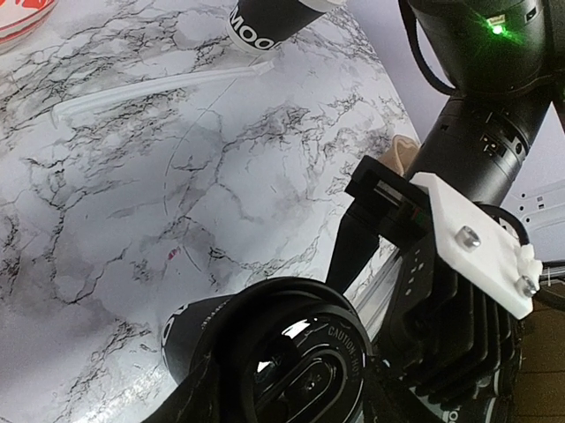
gripper-frame vertical shift to the cup at column 259, row 24 (centimetres; count up as positive) ... +15.5
the cup at column 259, row 24 approach-axis distance ahead of gripper (centimetres) ... 24.2
L/R offset from the gripper to the cup at column 259, row 24 (centimetres; count left as positive) ... +2.9
